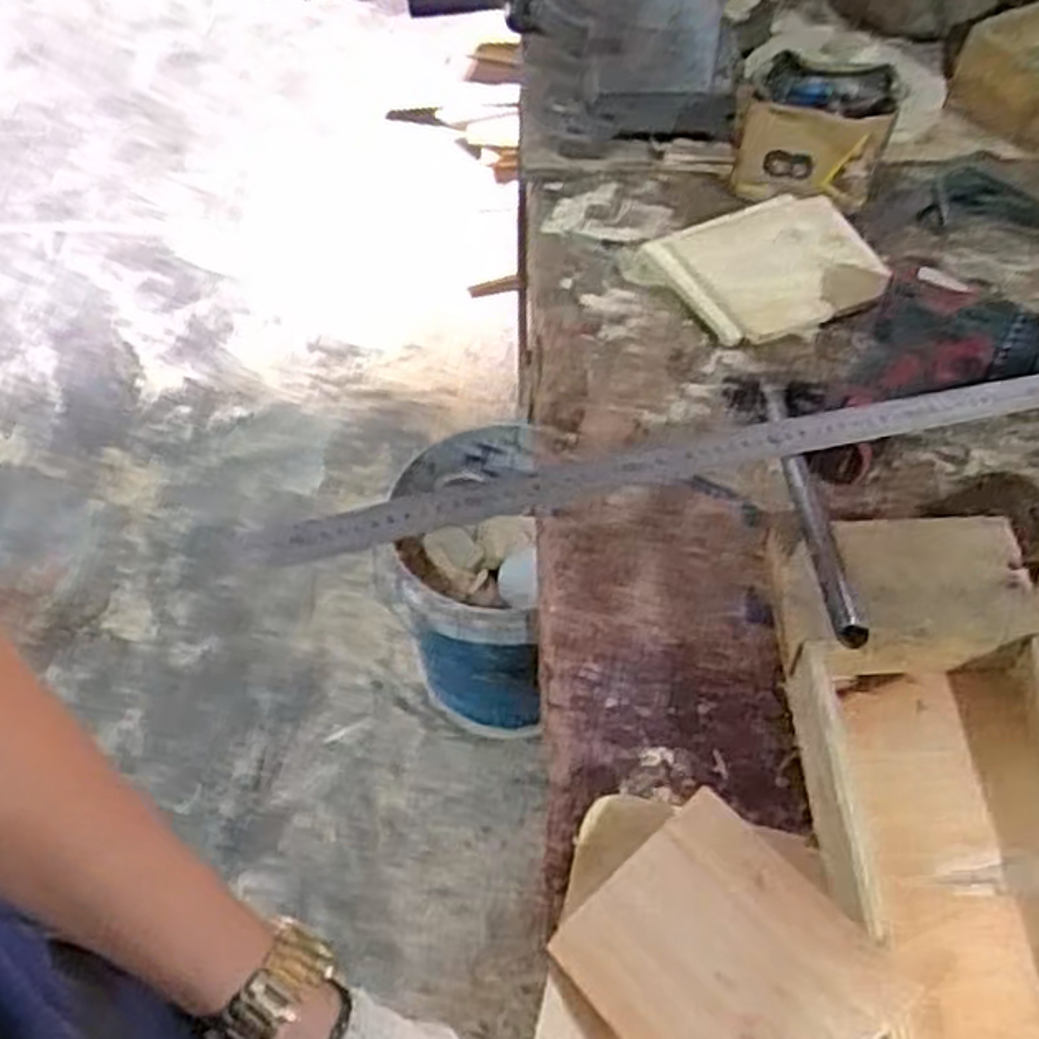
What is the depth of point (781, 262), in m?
0.826
